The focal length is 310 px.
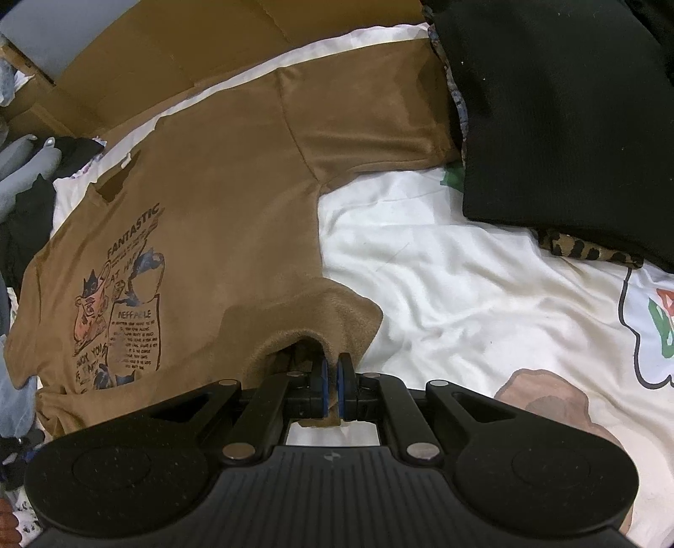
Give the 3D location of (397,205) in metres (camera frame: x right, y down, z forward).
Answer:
(0.042, -0.058, 0.214)

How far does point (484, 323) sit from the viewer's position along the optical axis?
0.582 ft

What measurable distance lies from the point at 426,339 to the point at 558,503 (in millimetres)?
153

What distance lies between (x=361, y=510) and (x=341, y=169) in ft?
0.778

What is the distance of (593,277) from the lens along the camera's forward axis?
0.163 m

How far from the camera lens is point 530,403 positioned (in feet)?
0.495

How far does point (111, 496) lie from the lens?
1.34 inches

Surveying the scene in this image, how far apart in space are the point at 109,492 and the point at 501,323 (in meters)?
0.198

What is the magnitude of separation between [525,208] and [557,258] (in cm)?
4.3

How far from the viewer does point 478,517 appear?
37 millimetres

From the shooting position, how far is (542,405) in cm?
14.8

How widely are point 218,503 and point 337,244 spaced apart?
7.35 inches

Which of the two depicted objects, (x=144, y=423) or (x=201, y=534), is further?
(x=144, y=423)

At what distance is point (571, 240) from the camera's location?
0.545 feet

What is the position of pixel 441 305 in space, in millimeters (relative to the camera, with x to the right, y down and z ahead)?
(65, 11, 189)

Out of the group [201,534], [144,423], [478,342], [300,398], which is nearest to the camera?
[201,534]

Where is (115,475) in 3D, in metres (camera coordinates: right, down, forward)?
(-0.042, 0.035, 0.039)

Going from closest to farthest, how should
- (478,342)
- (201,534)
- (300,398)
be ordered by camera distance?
(201,534)
(300,398)
(478,342)

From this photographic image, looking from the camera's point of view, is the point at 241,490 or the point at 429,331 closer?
the point at 241,490

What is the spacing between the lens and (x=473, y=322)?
18.0cm

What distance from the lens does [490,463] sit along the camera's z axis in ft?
0.159

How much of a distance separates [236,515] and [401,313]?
16.5 centimetres

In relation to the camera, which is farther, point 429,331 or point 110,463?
point 429,331
